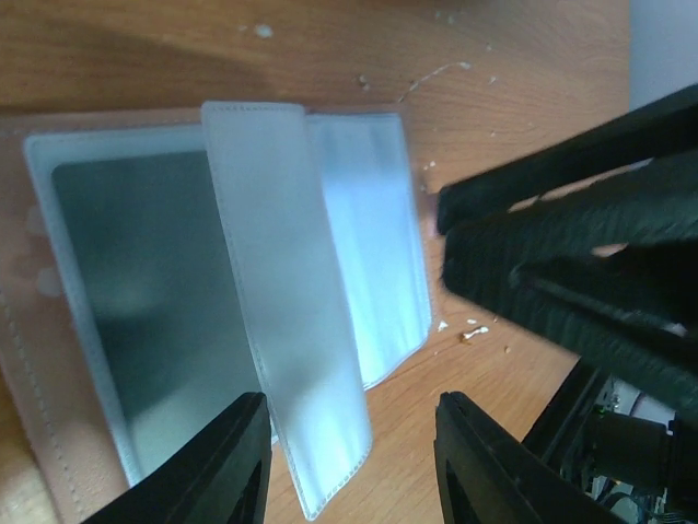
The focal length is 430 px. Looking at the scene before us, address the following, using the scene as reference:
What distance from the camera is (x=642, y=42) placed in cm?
57.2

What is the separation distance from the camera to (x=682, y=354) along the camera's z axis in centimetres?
9.0

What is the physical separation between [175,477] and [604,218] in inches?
3.25

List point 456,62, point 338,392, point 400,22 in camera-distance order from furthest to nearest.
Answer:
point 456,62, point 400,22, point 338,392

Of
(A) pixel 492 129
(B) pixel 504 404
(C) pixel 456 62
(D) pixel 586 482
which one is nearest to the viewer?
(C) pixel 456 62

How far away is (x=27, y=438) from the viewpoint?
0.092 metres

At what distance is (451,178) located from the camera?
224 mm

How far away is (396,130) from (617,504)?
0.459 meters

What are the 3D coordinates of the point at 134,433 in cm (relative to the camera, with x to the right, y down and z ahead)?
(-5.4, 4.3, 10.5)

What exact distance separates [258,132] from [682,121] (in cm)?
10.3

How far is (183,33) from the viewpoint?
11.5 cm

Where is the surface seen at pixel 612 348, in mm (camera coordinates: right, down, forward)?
(54, 18, 87)

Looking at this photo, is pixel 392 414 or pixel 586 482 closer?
pixel 392 414

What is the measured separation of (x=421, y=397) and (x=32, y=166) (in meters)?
0.181

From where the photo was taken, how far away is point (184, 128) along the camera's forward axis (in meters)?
0.111

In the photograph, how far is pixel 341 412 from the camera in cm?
12.5

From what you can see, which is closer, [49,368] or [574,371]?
[49,368]

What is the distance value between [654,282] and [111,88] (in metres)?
0.154

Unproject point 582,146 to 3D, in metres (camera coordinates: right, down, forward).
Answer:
(0.058, -0.029, 0.107)

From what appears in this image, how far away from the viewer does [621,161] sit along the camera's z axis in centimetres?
10.7

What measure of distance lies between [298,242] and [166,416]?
0.186 ft

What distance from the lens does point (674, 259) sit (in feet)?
0.386

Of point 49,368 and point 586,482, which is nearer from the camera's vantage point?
point 49,368
